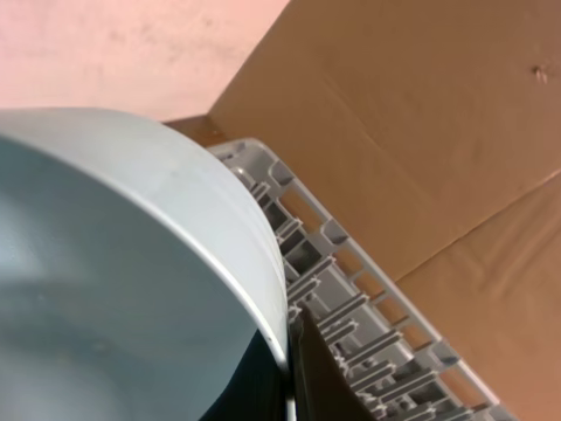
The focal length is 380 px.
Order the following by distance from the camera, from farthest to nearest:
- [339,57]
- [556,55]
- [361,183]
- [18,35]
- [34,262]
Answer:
[361,183] > [339,57] > [556,55] > [18,35] > [34,262]

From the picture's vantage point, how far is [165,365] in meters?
0.144

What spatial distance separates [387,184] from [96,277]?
0.477 meters

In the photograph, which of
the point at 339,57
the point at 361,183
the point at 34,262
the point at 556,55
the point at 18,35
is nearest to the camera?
the point at 34,262

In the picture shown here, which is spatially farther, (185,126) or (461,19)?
(185,126)

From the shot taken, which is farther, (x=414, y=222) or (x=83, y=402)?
(x=414, y=222)

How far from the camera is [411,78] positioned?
0.498 m

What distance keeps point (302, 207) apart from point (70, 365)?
0.353m

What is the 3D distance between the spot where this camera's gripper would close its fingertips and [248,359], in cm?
2.3

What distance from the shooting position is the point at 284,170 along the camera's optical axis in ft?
1.529

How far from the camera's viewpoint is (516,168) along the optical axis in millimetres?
488

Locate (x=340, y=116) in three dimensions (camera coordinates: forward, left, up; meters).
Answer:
(0.548, -0.087, 0.136)

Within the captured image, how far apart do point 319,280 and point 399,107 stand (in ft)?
0.844

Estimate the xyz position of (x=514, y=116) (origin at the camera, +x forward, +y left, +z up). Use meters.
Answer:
(0.469, -0.292, 0.117)

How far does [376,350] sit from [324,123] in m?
0.318

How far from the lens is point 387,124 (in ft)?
1.732

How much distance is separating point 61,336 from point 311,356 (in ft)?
0.360

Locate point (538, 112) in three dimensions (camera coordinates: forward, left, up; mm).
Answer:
(459, -314, 119)

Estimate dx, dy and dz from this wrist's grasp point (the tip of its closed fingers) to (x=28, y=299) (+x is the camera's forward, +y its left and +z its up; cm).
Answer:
(3.8, 8.8, 0.3)

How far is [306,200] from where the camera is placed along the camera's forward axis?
1.504 ft

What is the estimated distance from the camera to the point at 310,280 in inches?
18.41

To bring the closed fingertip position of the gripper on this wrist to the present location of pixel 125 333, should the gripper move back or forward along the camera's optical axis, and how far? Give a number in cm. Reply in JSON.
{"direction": "forward", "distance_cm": 5.0}

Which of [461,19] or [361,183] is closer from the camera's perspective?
[461,19]

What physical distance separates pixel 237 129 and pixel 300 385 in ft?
1.897

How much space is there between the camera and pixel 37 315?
134 millimetres

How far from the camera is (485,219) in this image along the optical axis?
52.2 cm

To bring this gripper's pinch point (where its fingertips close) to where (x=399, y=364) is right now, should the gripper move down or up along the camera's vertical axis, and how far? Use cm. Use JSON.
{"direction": "down", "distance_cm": 14.5}
